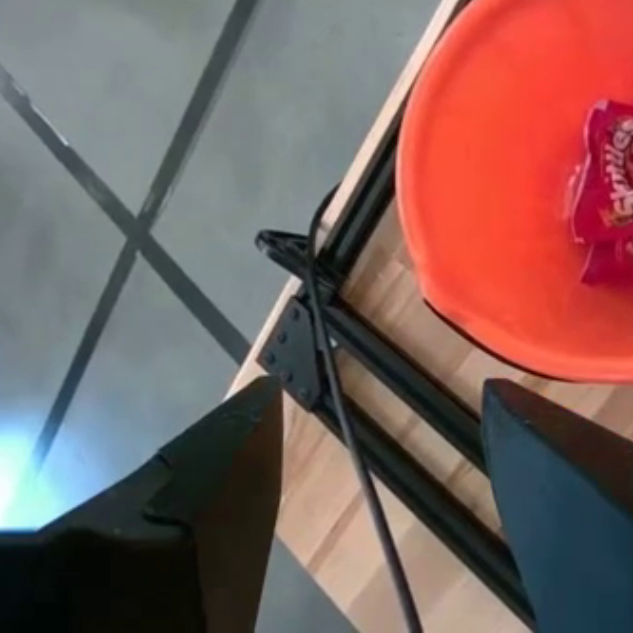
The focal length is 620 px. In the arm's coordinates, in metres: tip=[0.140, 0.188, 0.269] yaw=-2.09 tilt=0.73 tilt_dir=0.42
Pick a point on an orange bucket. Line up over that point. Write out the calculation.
Orange bucket: at (514, 158)
Spot straight below the gripper: (586, 365)
Gap right in the image: about -0.049 m
Gap up in the image: about 0.101 m
Image right, in the arm's axes = (cos(yaw), sin(yaw)) = (cos(-2.09), sin(-2.09)) = (-0.496, -0.868)
Image up, in the arm's axes = (-sin(yaw), cos(yaw)) = (0.868, -0.496)
Move = gap right * image right + gap up * image up = -0.049 * (-0.496, -0.868) + 0.101 * (0.868, -0.496) = (0.112, -0.008) m
Goal = tip + move = (0.140, 0.188) + (0.112, -0.008) = (0.252, 0.180) m
Length of the move = sqrt(0.112^2 + (-0.008)^2) = 0.112 m
Lined up already (within 0.02 m)? 0.112 >= 0.02, so no
